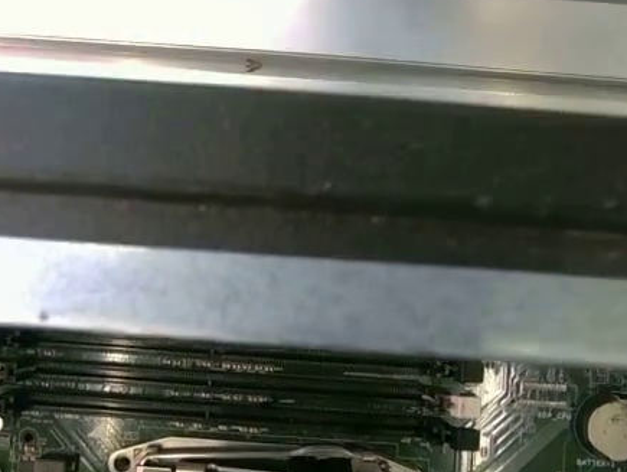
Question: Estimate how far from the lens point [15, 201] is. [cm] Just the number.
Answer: 4.2

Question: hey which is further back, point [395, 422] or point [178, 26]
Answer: point [178, 26]

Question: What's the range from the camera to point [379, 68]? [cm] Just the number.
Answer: 22.4

